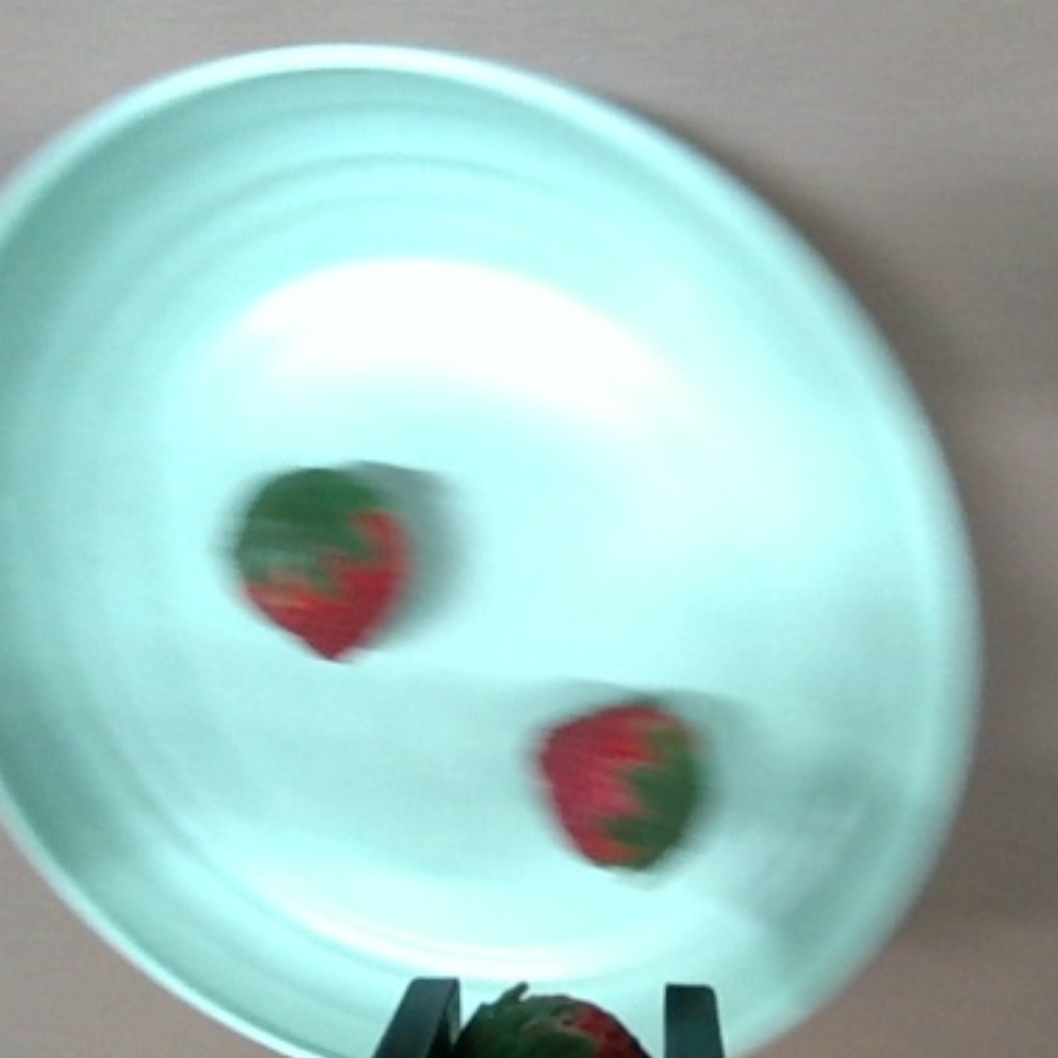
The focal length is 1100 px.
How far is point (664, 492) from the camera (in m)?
0.193
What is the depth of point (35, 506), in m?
0.211
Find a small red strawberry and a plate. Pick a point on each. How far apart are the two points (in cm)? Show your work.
Small red strawberry: pixel (320, 545), depth ≈ 18.6 cm
Plate: pixel (438, 272), depth ≈ 18.7 cm
Offset in the image plane ≈ 5.1 cm
Depth offset = 18.7 − 18.6 = 0.1 cm
Straight-line distance = √(offset in the image plane² + depth offset²) = √(5.1² + 0.1²) = 5.1 cm
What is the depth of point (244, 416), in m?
0.205
